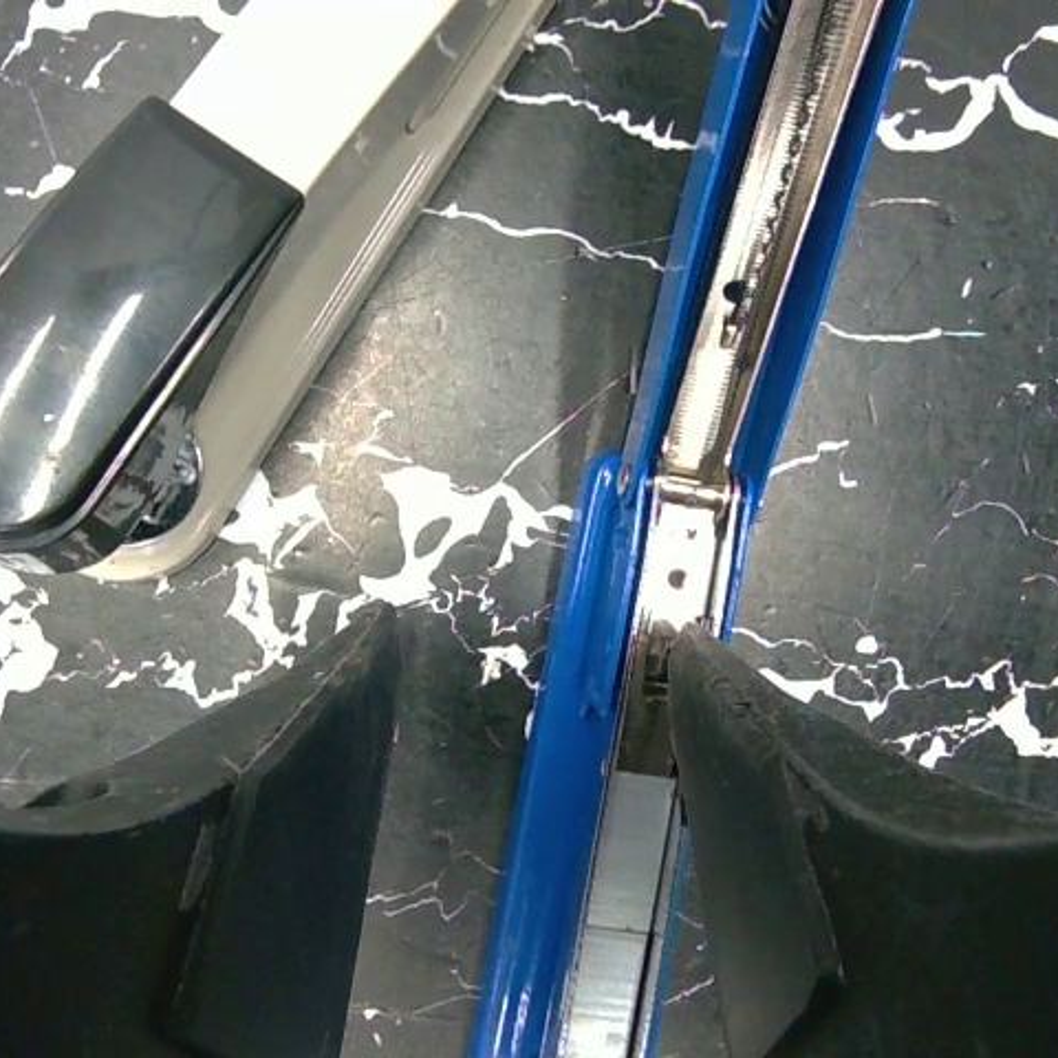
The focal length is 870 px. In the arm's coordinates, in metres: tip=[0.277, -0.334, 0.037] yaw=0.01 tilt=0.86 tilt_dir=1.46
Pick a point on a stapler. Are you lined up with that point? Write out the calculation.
Stapler: pixel (93, 417)
Where the gripper would land, going straight down: (513, 625)
Gap right in the image ≈ -0.060 m
Gap up in the image ≈ 0.035 m
Image right, in the arm's axes = (cos(yaw), sin(yaw)) = (cos(0.01), sin(0.01)) = (1.000, 0.010)
Image up, in the arm's axes = (-sin(yaw), cos(yaw)) = (-0.010, 1.000)
Move = gap right · image right + gap up · image up = -0.060 · (1.000, 0.010) + 0.035 · (-0.010, 1.000) = (-0.060, 0.034) m
Target = tip + move = (0.277, -0.334) + (-0.060, 0.034) = (0.217, -0.300) m
Length of the move = √((-0.060)² + 0.034²) = 0.069 m
Lined up (within 0.02 m)? 0.069 ≥ 0.02, so no
